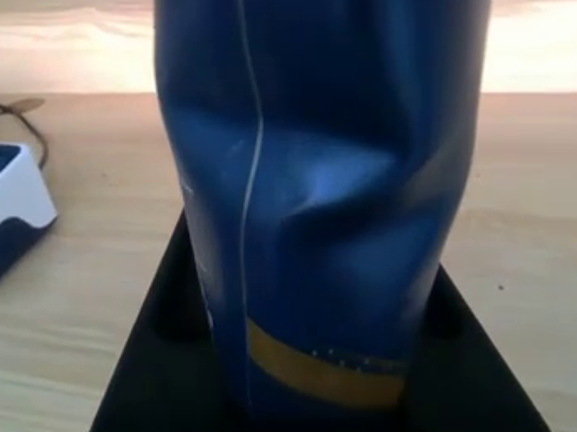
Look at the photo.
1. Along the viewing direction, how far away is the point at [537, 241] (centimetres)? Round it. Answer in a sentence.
The point at [537, 241] has a depth from the camera of 36cm.
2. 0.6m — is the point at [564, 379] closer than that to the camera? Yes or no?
yes
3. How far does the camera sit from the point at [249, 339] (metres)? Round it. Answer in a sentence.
In this image, the depth of the point at [249, 339] is roughly 0.06m.
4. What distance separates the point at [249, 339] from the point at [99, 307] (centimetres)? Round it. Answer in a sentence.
The straight-line distance between the point at [249, 339] and the point at [99, 307] is 29cm.
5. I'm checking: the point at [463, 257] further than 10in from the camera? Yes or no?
yes
